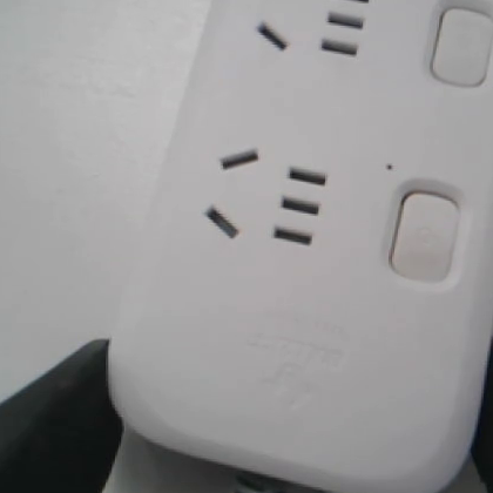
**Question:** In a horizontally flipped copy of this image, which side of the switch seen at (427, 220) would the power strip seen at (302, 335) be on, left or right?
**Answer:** Right

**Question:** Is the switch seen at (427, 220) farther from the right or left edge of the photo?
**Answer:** Left

